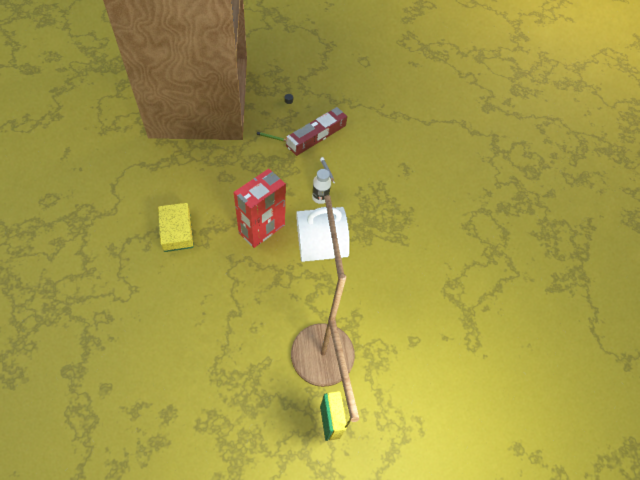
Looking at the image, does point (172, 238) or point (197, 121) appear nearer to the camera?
point (172, 238)

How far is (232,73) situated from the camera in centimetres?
113.1

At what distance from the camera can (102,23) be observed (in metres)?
1.53

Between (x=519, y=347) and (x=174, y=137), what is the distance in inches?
39.36

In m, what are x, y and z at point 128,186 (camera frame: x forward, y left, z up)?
(1.217, 0.478, 0.134)

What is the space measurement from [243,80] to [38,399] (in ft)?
3.18

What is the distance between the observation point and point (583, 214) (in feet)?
4.20

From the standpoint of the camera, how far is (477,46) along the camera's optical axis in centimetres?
160.9

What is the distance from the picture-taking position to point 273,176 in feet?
3.47

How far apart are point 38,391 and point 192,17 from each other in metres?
0.81

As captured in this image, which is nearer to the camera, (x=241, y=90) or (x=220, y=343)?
(x=220, y=343)

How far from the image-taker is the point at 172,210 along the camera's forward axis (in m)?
1.14

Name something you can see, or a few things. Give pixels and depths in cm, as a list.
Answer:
- mug (320, 234): 83.9 cm

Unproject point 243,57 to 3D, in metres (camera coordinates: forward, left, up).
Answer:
(1.471, 0.231, 0.551)

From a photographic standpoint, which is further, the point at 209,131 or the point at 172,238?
the point at 209,131

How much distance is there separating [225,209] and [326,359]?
0.45 meters

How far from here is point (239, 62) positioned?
4.808 feet

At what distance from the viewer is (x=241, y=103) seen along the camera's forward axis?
54.26 inches
